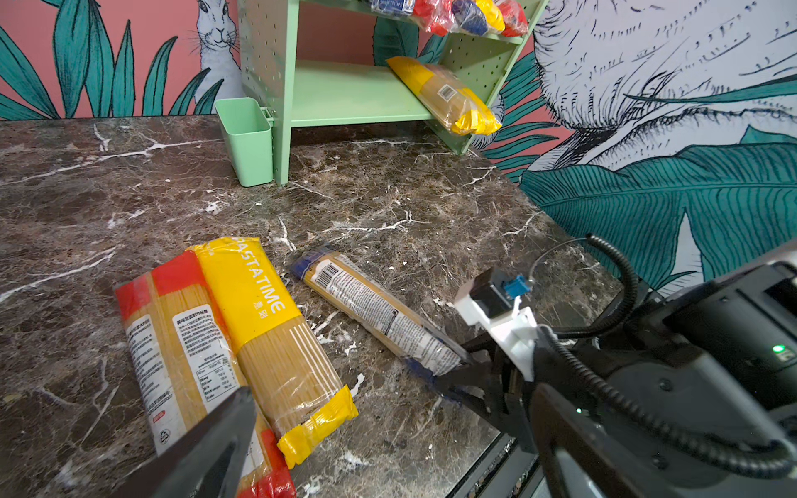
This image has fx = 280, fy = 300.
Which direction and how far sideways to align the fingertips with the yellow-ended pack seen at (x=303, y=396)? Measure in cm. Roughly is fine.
That's 9 cm left.
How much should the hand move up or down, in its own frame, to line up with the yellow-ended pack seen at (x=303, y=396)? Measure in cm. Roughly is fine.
It's 17 cm down in the gripper's frame.
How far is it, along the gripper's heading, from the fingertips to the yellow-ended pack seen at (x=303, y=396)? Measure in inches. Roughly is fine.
5 in in the pointing direction.
